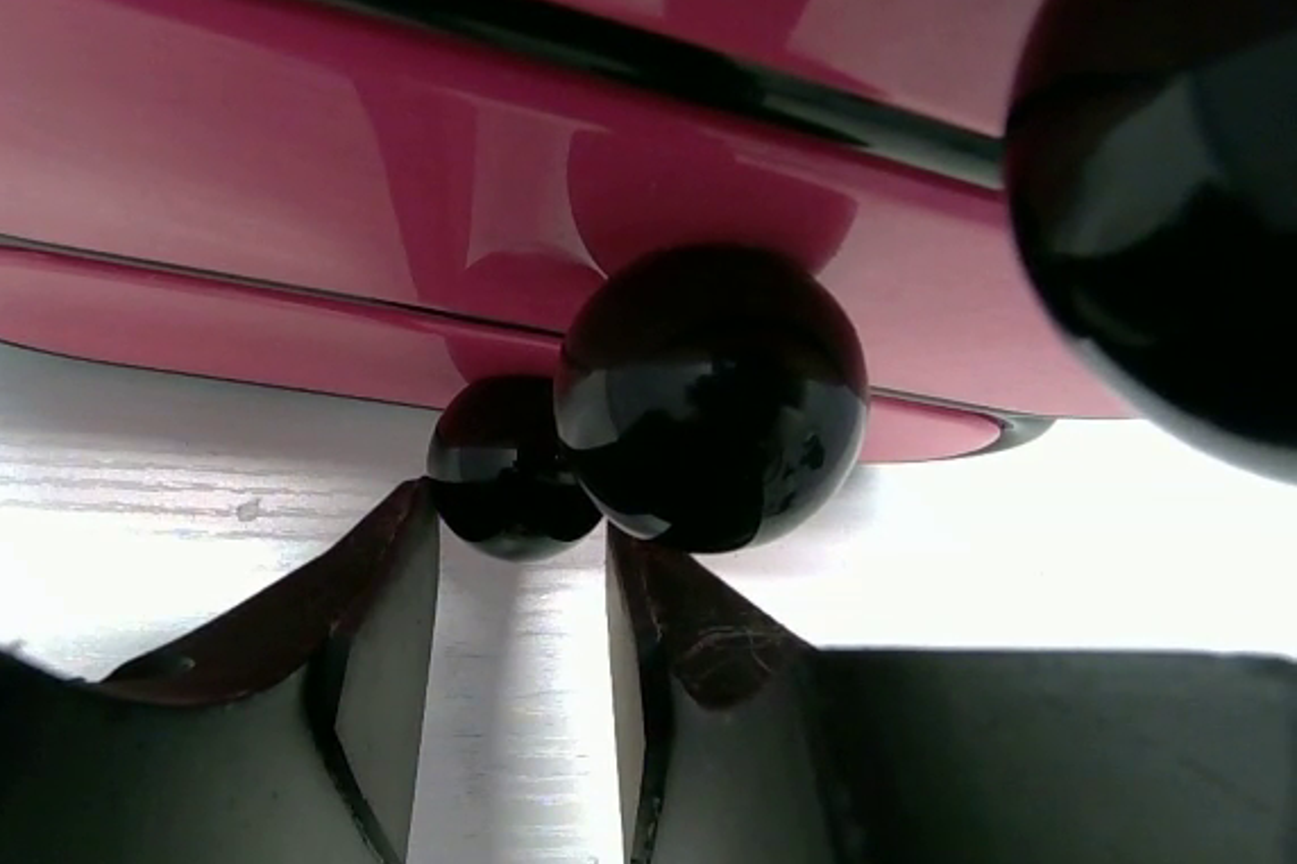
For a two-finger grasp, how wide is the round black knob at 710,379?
roughly 30mm
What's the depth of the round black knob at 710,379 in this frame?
roughly 77mm
